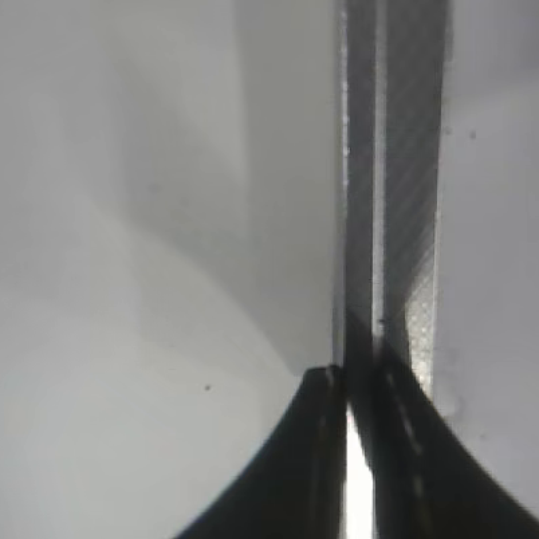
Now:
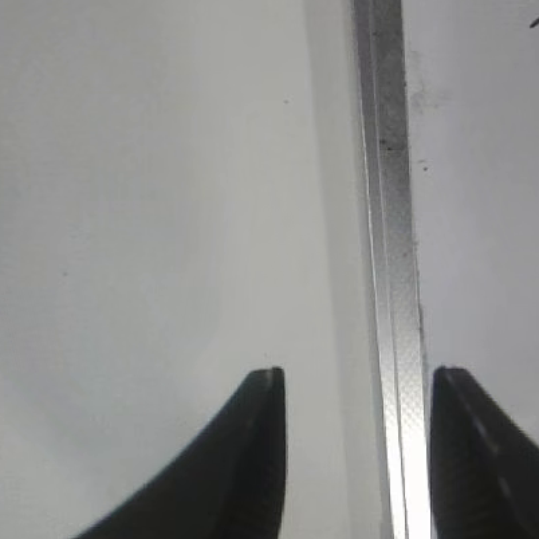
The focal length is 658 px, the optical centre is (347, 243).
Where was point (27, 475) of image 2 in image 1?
out of view
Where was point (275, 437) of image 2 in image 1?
on the gripper
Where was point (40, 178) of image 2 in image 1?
out of view
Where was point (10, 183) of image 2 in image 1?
out of view
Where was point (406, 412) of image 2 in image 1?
out of view
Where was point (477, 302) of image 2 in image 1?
out of view
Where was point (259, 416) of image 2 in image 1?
on the gripper
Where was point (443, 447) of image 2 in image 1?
on the gripper
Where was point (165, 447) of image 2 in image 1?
out of view
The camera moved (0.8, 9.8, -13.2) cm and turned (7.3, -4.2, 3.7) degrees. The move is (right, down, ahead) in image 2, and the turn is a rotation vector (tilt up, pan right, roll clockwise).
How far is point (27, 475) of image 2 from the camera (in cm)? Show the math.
In image 1: out of view, so can't triangulate
Depth by eye ≈ 31.3 cm
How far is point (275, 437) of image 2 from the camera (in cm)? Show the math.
In image 1: it moves with the camera, so can't triangulate
Depth by eye ≈ 10.1 cm
